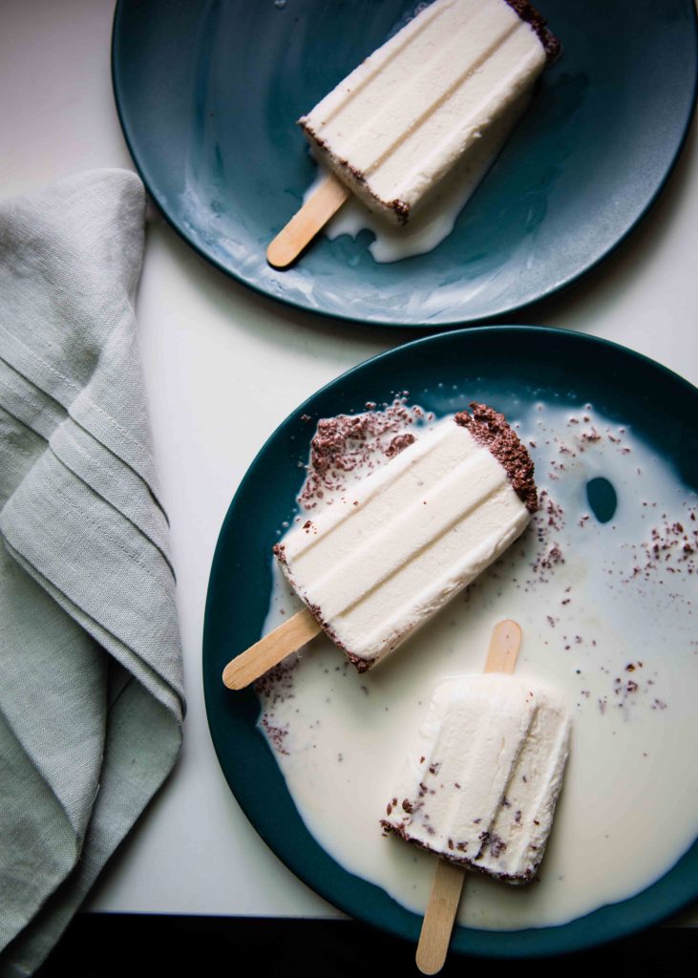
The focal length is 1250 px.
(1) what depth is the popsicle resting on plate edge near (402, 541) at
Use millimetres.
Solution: 397 millimetres
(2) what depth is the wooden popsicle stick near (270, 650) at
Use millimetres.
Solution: 407 millimetres
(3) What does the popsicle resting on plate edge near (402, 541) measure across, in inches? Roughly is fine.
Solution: 2 inches
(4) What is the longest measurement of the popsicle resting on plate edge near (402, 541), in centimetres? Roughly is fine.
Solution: 12 centimetres
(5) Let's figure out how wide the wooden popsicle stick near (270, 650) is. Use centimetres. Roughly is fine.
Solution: 1 centimetre
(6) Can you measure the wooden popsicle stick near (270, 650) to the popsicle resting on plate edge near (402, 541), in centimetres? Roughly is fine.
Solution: 6 centimetres
